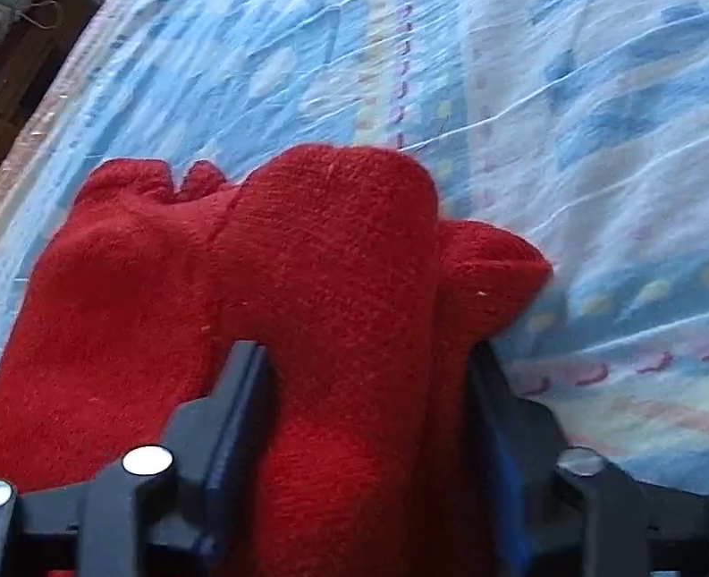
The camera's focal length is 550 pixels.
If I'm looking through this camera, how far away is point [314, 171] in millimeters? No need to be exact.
Point [314, 171] lies at roughly 113 mm from the camera.
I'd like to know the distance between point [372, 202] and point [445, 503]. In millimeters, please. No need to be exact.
The distance of point [372, 202] from point [445, 503] is about 58 mm.
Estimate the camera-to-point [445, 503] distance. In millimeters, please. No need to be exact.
The depth of point [445, 503] is 95 mm.
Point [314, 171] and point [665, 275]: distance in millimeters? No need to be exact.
The actual distance between point [314, 171] and point [665, 275] is close to 76 mm.
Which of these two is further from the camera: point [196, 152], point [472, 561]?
Of the two, point [196, 152] and point [472, 561], the farther is point [196, 152].
